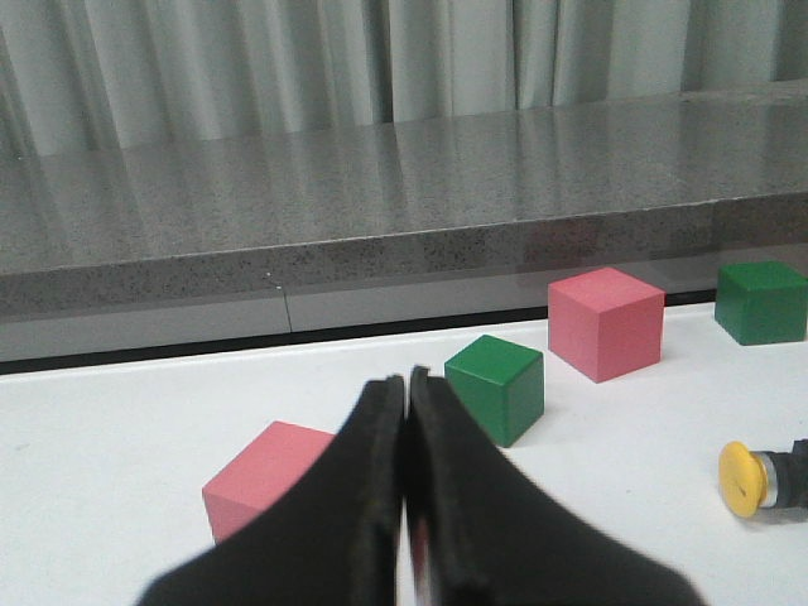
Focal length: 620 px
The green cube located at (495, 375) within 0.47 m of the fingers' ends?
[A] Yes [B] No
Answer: A
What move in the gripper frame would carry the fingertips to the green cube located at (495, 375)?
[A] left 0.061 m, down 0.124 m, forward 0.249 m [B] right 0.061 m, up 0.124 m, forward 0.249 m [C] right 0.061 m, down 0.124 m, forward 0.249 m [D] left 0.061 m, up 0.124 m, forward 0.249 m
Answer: C
